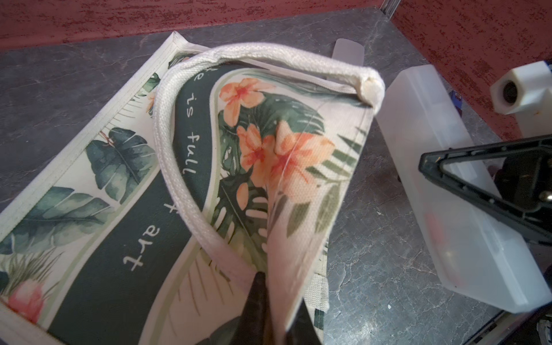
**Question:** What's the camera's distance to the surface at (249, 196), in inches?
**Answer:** 4.9 inches

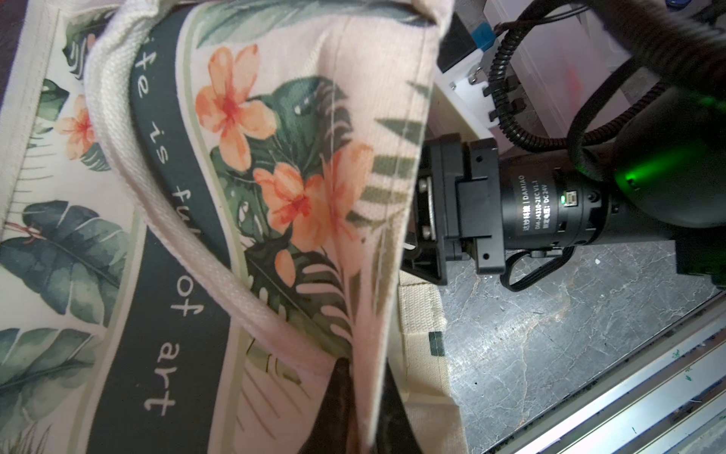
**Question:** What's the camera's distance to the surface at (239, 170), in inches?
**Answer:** 4.4 inches

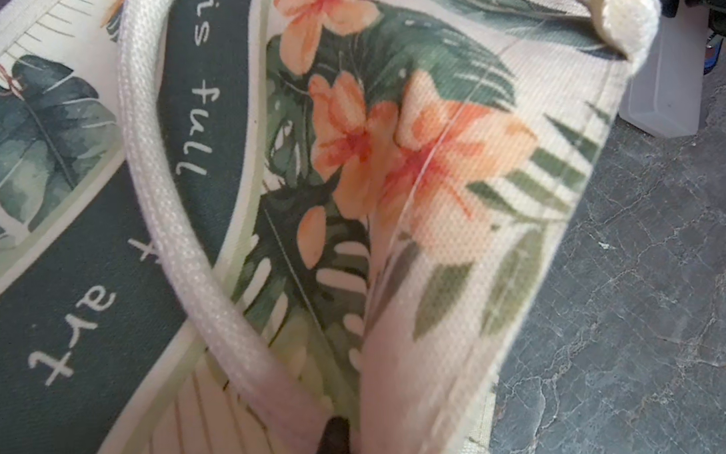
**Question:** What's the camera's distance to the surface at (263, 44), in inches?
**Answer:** 5.5 inches

